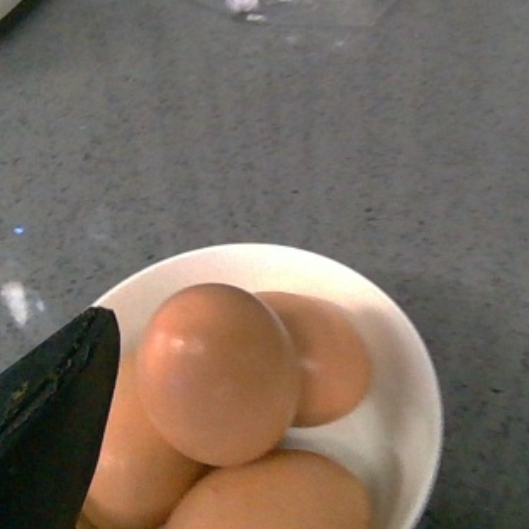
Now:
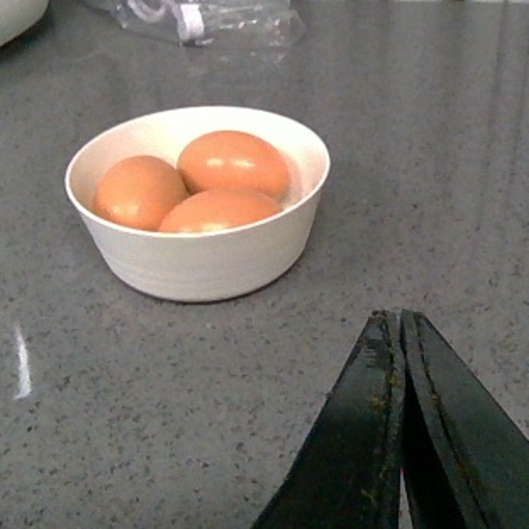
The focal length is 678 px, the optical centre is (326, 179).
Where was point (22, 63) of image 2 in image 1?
[23, 46]
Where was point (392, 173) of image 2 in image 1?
[519, 312]
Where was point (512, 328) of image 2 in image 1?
out of view
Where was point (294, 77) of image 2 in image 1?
[377, 84]
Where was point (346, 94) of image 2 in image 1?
[450, 124]
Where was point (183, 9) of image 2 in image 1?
out of view
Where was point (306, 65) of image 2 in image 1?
[393, 60]
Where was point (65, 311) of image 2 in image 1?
out of view
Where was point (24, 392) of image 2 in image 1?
out of view
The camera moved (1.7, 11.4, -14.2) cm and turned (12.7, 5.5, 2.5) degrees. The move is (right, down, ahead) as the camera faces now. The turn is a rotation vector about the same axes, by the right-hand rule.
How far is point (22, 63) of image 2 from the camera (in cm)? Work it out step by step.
In image 1: (23, 46)
Lens distortion: small
Corrected for the turn = (23, 46) rotated by (-12.7, -5.5, -2.5) degrees = (-55, 210)
Disparity in y = 210 - 63 = 147 px
Pixels from centre = 210 - 179 = 31 px
Depth = (focal length * move down - pixels from centre * move ahead) / disparity = (678 * 11.4 - 31 * (-14.2)) / 147 = (7729.2 - (-440.2)) / 147 = 8169.4 / 147 = 55.6 cm
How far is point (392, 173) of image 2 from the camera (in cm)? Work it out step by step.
In image 1: (519, 312)
Lens distortion: small
Corrected for the turn = (519, 312) rotated by (-12.7, -5.5, -2.5) degrees = (470, 465)
Disparity in y = 465 - 173 = 292 px
Pixels from centre = 465 - 179 = 286 px
Depth = (focal length * move down - pixels from centre * move ahead) / disparity = (678 * 11.4 - 286 * (-14.2)) / 292 = (7729.2 - (-4061.2)) / 292 = 11790.4 / 292 = 40.4 cm
